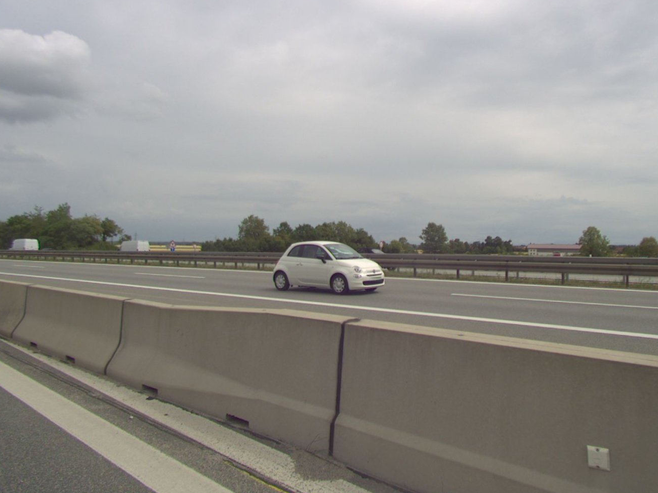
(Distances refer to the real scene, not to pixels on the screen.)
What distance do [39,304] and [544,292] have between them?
12.3m

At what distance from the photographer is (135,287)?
60.3 ft

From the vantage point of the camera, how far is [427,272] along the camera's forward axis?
915 inches

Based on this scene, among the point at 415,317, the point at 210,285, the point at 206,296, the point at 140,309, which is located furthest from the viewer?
the point at 210,285

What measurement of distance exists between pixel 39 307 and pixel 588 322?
29.2 ft

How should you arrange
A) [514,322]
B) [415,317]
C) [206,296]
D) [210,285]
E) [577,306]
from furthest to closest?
[210,285], [206,296], [577,306], [415,317], [514,322]

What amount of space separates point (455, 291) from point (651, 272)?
5928mm

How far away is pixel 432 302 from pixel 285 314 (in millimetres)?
3885

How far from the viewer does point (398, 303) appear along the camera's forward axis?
12.0 meters

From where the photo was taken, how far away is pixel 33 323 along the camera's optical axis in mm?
7833

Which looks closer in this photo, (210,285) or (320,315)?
(320,315)

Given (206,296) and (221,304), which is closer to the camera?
(221,304)

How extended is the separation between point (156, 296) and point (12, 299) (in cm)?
597

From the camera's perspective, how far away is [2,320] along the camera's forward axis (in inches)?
350

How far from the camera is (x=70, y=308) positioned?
6.96m

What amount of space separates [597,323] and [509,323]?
59.9 inches

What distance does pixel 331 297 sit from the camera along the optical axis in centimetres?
1367

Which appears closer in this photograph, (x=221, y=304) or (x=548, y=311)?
(x=548, y=311)

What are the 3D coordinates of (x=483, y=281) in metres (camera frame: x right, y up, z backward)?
(5.94, -1.31, -18.88)

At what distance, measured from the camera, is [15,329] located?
821cm

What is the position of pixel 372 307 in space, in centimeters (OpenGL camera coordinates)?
(101, -135, -1136)

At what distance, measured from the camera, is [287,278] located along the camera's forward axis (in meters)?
15.2

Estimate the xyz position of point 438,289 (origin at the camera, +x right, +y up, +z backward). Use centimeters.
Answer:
(348, -132, -1569)
